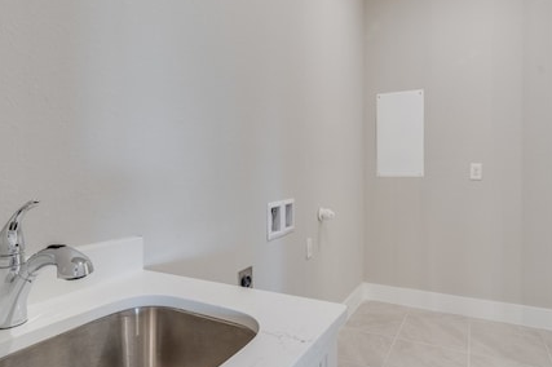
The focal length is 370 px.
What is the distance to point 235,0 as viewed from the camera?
4.48 ft

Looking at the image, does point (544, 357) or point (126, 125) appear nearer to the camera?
point (126, 125)

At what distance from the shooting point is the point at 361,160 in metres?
2.90

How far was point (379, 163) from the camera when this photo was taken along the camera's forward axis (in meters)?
2.88

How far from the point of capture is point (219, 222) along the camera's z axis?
1329 mm

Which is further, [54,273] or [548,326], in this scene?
[548,326]

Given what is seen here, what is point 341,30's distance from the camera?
2.44m

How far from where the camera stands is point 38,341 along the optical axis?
26.6 inches

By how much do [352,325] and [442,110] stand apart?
5.33 ft

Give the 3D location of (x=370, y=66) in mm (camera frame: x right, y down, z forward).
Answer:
(745, -932, 2863)

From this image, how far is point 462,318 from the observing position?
8.67 feet

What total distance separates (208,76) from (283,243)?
892mm

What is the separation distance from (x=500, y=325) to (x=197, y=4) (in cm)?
269

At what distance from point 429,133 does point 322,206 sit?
3.63 ft

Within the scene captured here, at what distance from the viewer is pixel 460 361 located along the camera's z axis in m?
2.06

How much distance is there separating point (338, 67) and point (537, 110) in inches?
52.3

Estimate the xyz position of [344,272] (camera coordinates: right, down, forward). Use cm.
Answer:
(47, 60, 261)

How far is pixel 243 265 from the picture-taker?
1.48m

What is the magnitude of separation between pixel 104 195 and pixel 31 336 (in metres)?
0.35

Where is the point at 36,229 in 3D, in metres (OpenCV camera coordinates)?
(-0.50, 0.09, 0.78)

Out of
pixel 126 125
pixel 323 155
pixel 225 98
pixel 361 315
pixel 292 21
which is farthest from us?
pixel 361 315

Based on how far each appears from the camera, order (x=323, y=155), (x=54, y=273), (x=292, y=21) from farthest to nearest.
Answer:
(x=323, y=155), (x=292, y=21), (x=54, y=273)

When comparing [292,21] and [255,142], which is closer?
[255,142]
